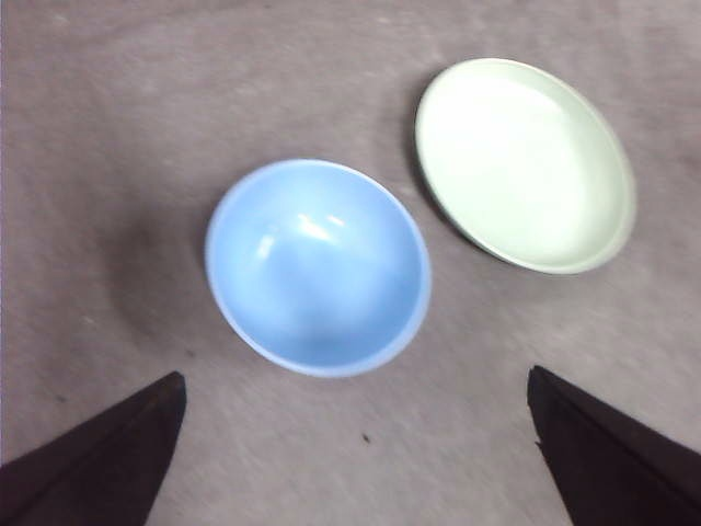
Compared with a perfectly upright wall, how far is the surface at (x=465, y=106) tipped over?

71 degrees

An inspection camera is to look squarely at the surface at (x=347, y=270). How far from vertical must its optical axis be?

13 degrees

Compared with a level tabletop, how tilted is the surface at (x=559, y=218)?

3 degrees

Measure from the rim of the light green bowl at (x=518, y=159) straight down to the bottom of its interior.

2.1 cm

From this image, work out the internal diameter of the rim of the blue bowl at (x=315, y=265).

13.1 cm

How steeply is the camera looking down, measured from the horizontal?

64 degrees

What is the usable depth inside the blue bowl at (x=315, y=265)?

4.6 cm

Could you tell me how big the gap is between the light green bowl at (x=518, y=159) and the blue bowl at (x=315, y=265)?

5.3 cm

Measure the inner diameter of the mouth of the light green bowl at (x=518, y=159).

18.9 cm

